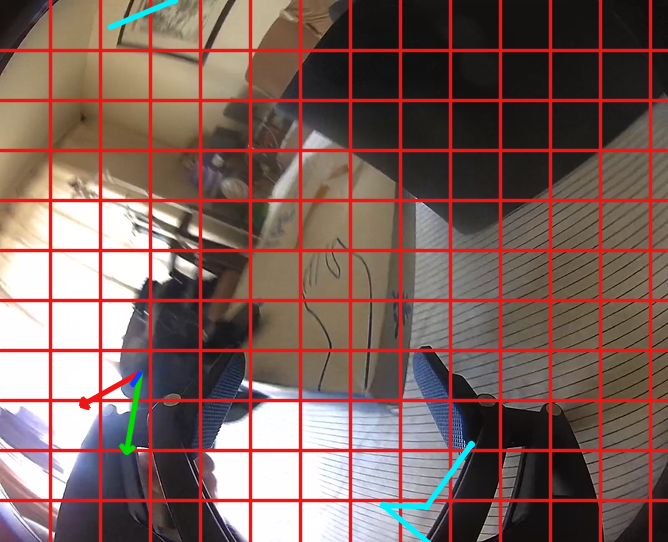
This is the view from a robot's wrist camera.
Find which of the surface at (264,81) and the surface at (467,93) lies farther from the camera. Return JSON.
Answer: {"result": "surface at (264,81)"}
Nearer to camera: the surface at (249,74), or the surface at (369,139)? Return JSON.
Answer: {"result": "surface at (369,139)"}
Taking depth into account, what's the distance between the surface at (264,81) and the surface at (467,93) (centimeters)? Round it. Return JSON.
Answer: {"result_cm": 178}
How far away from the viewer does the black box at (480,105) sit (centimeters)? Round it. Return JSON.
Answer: {"result_cm": 7}
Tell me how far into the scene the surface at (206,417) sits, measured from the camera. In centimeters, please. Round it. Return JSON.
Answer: {"result_cm": 7}
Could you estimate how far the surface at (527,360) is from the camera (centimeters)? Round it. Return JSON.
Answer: {"result_cm": 8}
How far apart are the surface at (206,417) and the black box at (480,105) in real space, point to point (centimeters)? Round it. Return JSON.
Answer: {"result_cm": 15}
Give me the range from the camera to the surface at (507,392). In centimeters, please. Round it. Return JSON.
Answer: {"result_cm": 8}
